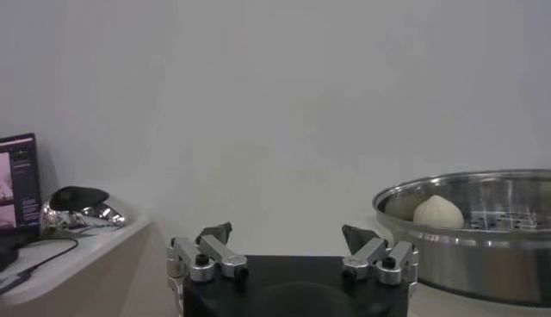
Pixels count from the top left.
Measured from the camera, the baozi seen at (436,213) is 46 centimetres away.
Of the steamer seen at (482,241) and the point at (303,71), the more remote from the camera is the point at (303,71).
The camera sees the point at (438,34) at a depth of 62 centimetres.
